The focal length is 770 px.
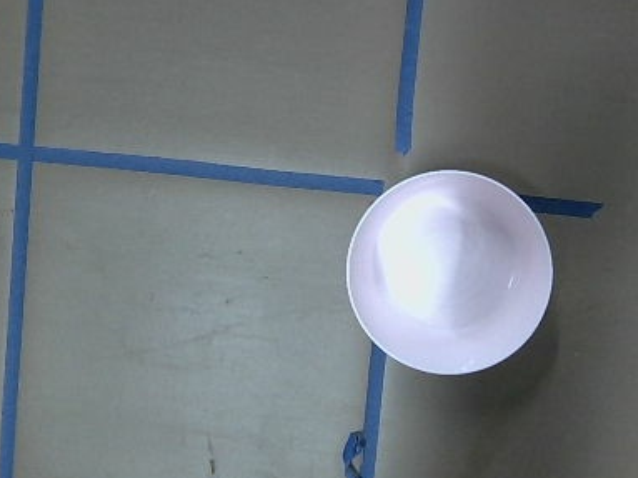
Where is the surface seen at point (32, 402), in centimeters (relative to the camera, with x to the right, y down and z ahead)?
(-18.7, 10.7, 53.7)

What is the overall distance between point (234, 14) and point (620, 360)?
32.7 centimetres

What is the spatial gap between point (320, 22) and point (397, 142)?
0.088m

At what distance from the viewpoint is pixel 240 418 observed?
51.7 cm

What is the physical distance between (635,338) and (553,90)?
6.50 inches

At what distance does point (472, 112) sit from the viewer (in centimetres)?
46.9

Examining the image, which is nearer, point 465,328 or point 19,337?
point 465,328

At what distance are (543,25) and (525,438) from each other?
26.2 cm

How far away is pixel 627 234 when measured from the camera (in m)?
0.464

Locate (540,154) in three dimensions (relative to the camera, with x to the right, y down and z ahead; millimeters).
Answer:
(137, -53, 466)

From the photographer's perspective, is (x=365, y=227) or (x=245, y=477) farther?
(x=245, y=477)

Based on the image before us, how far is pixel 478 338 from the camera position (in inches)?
18.34

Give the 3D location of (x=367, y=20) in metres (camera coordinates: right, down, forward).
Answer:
(0.030, -0.135, 0.472)

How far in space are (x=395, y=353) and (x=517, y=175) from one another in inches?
5.28

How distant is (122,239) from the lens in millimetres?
513

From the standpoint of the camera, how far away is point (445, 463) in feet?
1.639

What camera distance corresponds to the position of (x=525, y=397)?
19.15 inches

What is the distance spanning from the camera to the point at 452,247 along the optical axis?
0.477 m

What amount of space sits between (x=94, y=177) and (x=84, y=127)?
0.106 ft

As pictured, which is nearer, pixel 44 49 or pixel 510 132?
pixel 510 132

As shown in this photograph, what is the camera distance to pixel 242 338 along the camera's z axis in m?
0.510
